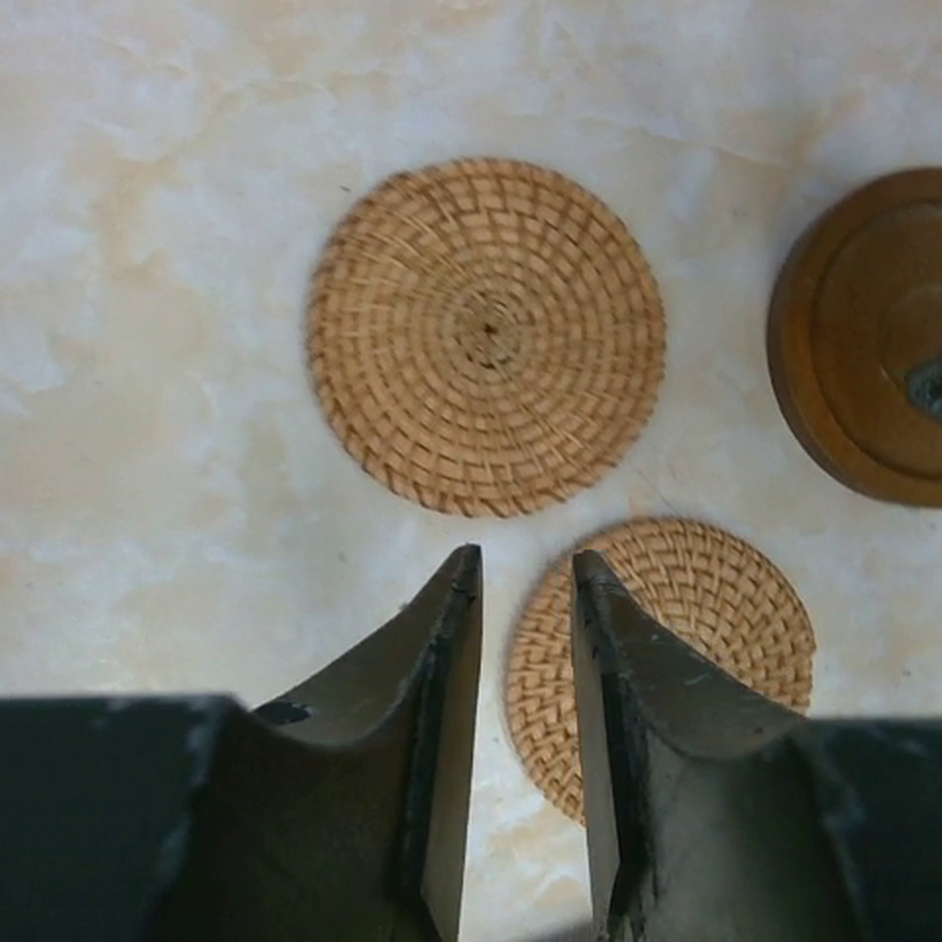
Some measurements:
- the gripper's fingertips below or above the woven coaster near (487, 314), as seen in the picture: Below.
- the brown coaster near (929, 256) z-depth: 246 mm.
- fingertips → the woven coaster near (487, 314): 104 mm.
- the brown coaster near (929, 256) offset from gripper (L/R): Right: 129 mm.
